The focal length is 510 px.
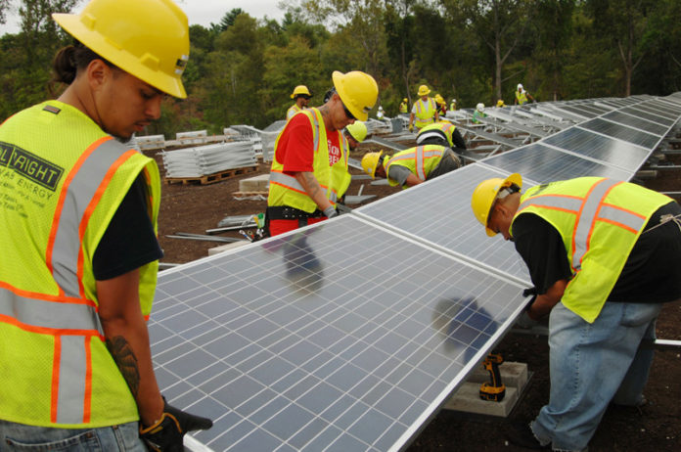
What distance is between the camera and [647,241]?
2.74 meters

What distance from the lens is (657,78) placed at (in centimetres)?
4209

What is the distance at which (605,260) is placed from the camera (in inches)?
108

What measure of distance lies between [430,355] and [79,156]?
5.59ft

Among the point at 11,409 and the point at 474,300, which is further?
the point at 474,300

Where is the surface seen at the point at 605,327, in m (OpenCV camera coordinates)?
(1.48, 0.57, 2.85)

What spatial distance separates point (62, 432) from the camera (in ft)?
4.56

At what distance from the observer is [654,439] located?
3.34m

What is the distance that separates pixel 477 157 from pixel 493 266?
4.41 m

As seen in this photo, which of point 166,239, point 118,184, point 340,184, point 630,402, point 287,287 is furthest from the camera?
point 166,239

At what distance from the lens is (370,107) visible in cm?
425

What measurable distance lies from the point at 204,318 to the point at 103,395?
3.05 feet

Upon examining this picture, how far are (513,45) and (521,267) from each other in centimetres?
4491

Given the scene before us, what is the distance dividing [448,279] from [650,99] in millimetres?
23692

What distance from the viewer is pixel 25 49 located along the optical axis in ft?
110

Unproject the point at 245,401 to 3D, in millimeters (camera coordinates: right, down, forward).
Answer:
(-352, 648, 1878)

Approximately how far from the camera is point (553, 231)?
2768 mm

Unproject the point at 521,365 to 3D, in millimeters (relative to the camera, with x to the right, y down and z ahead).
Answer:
(1420, 1097, 4004)

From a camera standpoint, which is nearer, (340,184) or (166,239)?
(340,184)

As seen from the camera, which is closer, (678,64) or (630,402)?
(630,402)

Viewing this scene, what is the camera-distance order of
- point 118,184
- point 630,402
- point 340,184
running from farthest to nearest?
1. point 340,184
2. point 630,402
3. point 118,184

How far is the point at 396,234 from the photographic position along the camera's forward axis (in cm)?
370

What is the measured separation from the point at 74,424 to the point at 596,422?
110 inches
